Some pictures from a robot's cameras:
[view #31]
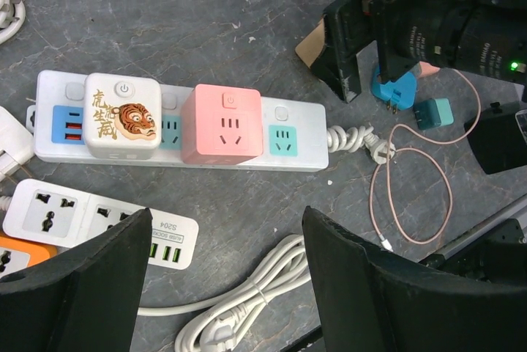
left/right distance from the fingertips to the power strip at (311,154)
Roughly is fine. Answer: Right 9 centimetres.
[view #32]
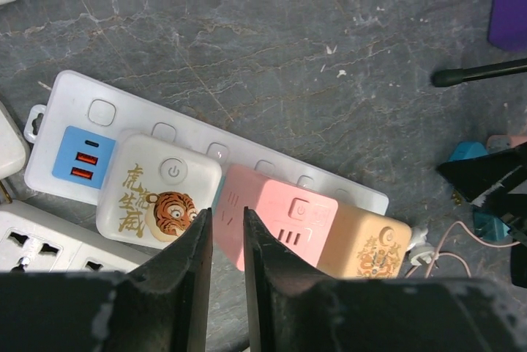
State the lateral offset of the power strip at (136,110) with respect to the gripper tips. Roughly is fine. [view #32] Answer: Left 6 centimetres.
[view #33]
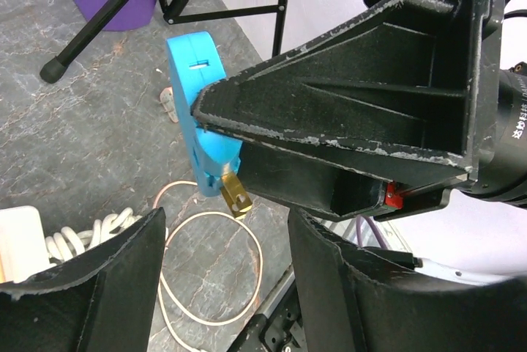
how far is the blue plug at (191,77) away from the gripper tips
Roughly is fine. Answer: About 7 centimetres.
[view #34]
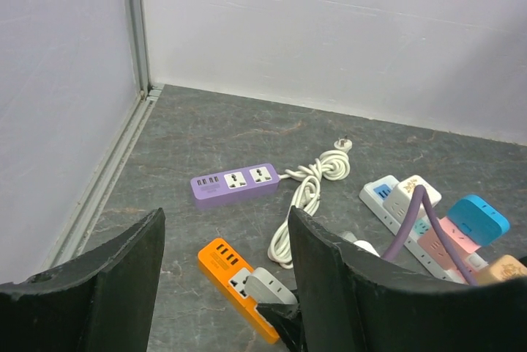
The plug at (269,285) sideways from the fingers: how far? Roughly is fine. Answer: Right 5 centimetres.
